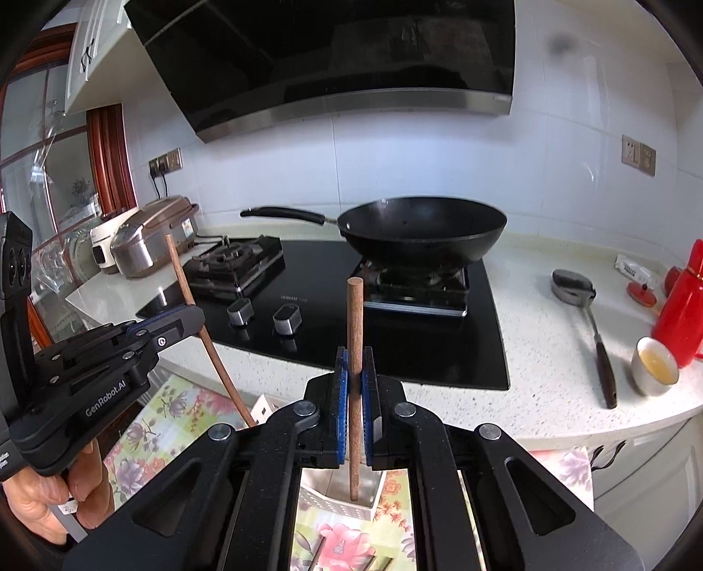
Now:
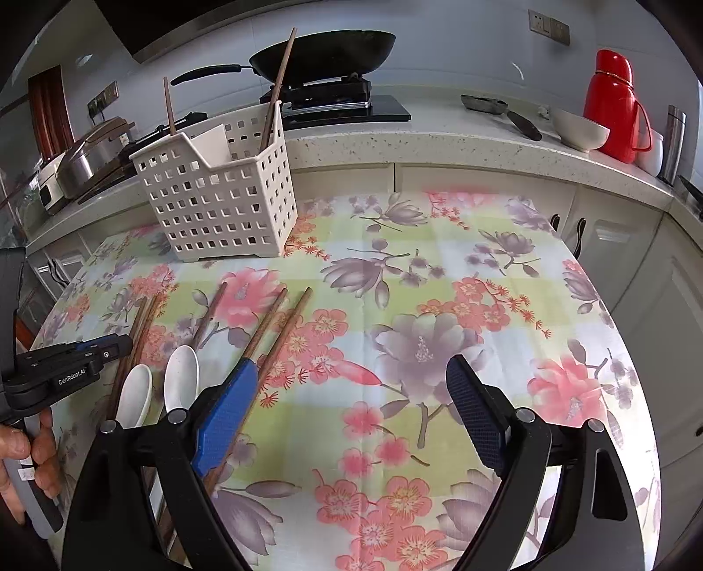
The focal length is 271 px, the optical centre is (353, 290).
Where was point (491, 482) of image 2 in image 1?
out of view
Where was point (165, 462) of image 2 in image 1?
on the gripper
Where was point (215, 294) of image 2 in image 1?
[317, 544]
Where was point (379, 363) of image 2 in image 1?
out of view
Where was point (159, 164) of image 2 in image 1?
hidden
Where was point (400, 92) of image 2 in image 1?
hidden
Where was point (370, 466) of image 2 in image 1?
out of view
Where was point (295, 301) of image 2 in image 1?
[381, 565]
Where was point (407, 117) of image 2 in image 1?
[507, 388]
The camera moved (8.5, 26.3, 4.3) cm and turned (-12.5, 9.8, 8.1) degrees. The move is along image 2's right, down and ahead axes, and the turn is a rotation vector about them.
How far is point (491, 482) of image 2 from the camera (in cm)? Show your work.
Same point in image 1: out of view, so can't triangulate
Depth ≈ 11.0 cm
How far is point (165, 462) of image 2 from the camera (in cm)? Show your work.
Same point in image 1: it moves with the camera, so can't triangulate
Depth ≈ 4.7 cm
